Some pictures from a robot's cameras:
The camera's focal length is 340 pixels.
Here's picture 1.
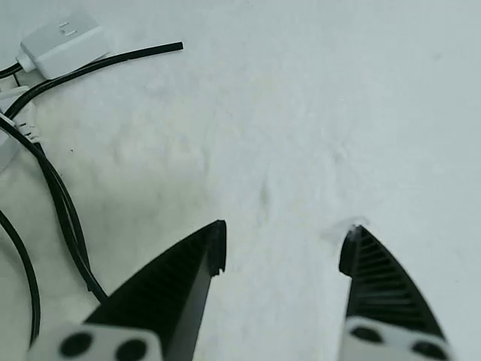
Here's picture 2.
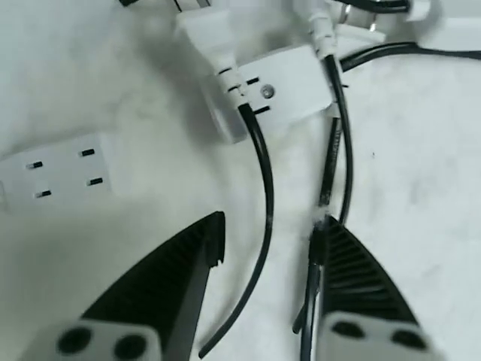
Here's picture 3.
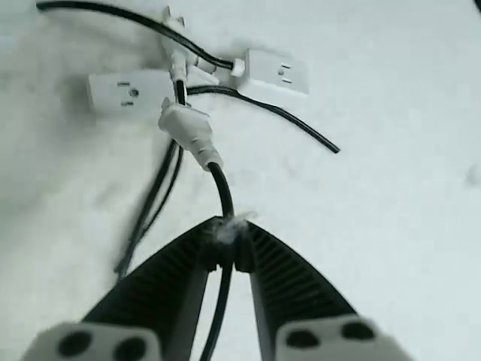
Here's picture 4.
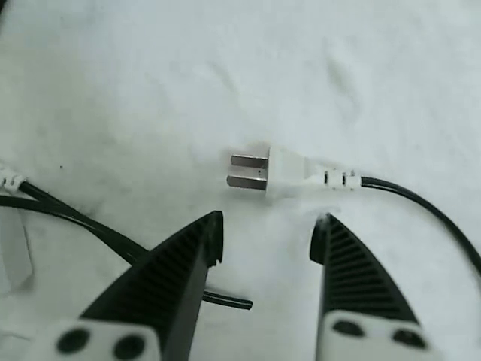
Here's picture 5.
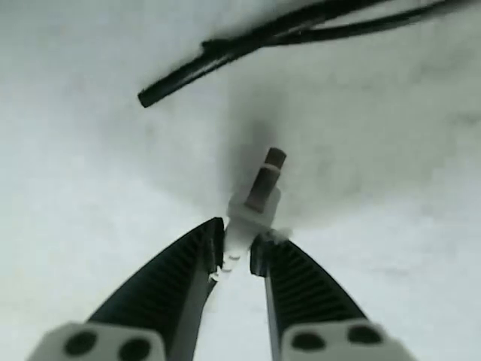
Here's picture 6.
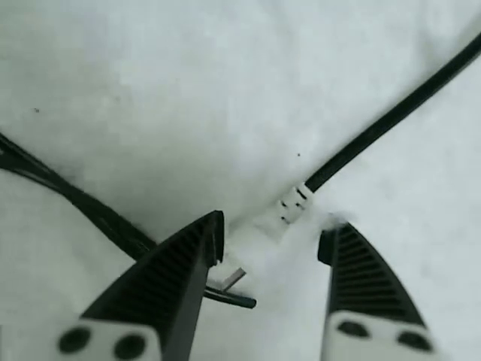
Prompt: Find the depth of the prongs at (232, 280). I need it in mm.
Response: 152 mm

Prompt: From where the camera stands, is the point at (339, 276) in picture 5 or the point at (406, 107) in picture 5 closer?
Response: the point at (406, 107) in picture 5

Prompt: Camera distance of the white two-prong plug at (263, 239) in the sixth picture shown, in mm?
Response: 142 mm

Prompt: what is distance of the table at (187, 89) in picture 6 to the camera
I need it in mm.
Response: 120 mm

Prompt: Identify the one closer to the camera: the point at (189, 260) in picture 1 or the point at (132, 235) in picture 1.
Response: the point at (189, 260) in picture 1

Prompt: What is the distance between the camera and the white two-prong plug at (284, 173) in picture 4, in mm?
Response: 153 mm

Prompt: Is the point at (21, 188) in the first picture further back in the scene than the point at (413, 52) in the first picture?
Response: no

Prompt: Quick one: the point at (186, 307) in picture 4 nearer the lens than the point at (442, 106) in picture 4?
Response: yes

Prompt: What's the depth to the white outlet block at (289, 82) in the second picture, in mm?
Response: 141 mm

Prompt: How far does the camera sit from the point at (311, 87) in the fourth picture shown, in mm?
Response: 139 mm

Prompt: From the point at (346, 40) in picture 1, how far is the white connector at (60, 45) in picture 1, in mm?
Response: 202 mm

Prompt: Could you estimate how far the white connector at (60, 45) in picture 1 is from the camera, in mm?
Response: 219 mm

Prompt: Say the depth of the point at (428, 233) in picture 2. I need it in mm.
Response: 166 mm

